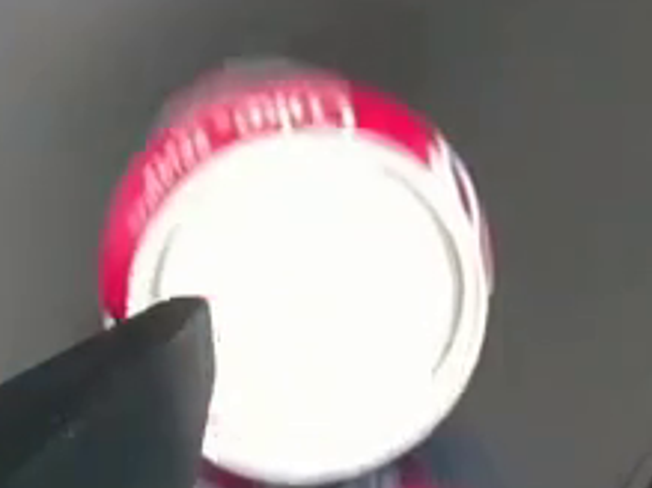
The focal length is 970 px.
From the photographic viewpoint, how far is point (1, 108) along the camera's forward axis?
255mm

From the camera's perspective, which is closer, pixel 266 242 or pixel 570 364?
pixel 266 242

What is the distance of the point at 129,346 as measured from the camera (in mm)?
94

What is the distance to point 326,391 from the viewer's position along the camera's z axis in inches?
5.72

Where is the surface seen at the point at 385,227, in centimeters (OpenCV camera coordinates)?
(0.9, -0.3, 14.1)

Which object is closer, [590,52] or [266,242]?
[266,242]

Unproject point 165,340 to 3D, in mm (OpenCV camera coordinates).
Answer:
(-16, 9, 100)

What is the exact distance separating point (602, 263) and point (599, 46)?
6.5cm

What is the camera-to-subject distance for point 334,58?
261 millimetres

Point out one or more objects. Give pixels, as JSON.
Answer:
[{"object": "bright red-pink sparkling water can", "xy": [299, 272]}]

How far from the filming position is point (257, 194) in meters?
0.14

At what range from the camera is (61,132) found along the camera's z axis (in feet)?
0.85

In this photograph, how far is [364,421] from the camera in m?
0.15

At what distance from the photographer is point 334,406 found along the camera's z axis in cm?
14.6

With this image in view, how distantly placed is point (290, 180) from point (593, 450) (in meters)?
0.20

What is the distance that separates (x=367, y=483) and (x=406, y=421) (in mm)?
22

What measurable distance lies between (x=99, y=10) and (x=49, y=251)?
65mm

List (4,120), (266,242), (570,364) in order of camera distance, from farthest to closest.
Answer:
(570,364), (4,120), (266,242)
